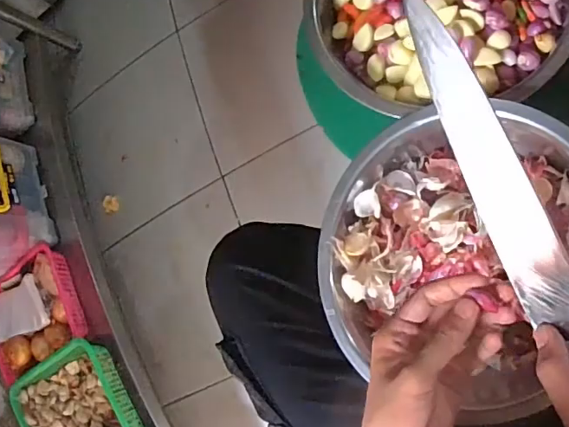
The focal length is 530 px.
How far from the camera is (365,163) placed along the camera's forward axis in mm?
509

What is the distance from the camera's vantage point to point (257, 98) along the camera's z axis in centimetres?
120.6

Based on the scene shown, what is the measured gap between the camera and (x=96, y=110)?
55.03 inches

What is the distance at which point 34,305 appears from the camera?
1.070 meters

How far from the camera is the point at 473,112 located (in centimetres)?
24.4

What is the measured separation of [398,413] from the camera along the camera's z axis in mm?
335

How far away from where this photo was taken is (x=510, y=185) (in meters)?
0.250
